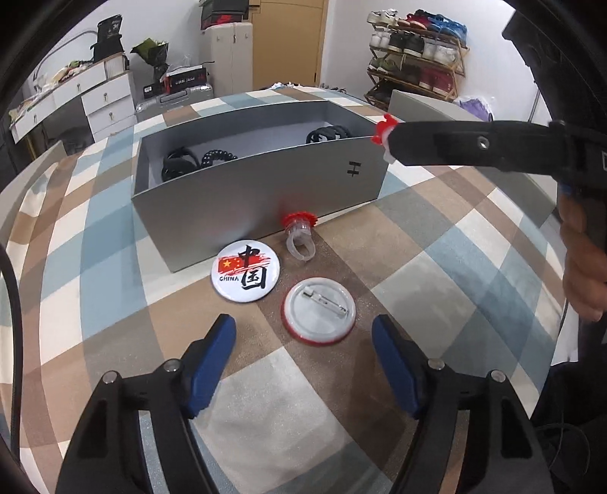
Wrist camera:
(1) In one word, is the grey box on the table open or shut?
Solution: Open.
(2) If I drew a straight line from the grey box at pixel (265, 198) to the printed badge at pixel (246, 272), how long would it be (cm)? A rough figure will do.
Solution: 5 cm
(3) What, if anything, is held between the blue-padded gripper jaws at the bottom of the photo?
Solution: The blue-padded jaws are not holding anything.
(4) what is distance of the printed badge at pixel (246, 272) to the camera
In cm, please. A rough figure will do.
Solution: 14 cm
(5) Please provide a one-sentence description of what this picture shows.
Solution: The picture shows two round pin badges and a grey box containing dark items on a checked tabletop, with gripper jaws in the foreground and a shoe rack and drawers in the background.
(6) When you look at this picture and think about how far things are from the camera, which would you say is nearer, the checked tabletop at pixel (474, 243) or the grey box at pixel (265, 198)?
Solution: The grey box
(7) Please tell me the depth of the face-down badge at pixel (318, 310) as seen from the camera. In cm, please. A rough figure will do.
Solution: 13 cm
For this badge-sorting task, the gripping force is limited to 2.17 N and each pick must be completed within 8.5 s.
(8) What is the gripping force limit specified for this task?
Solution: The gripping force limit is 2.17 N.
